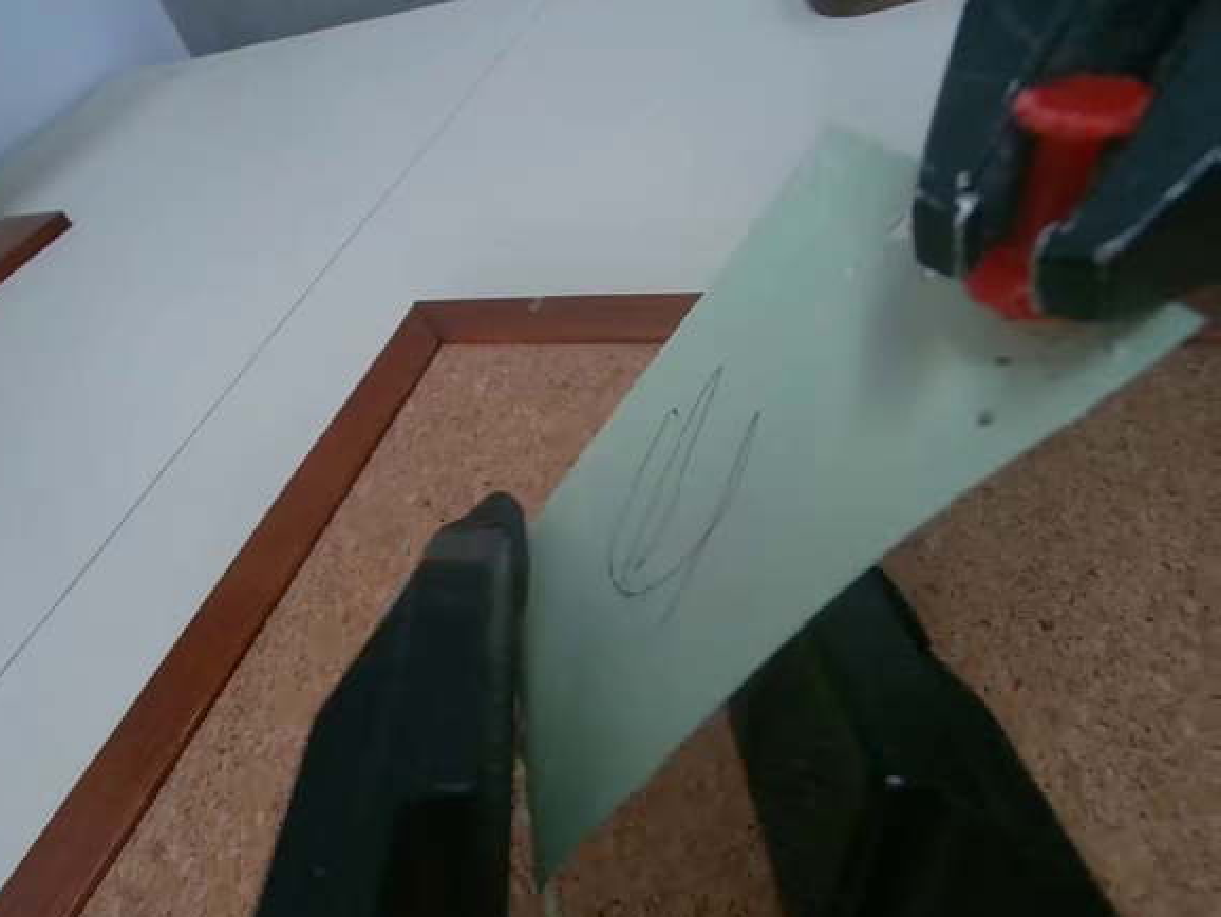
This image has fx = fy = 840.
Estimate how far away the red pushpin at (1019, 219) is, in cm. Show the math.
Actual size ≈ 1.5 cm
Endpoints: (976, 300), (1095, 77)
Size in the image = √((1095 - 976)² + (300 - 77)²) = 253 px
Distance from the camera = focal length · actual size / size in the image = 840 · 1.5 / 253 = 5.0 cm
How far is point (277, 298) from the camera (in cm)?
32.9
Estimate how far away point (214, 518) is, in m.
0.242
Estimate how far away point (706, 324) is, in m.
0.098
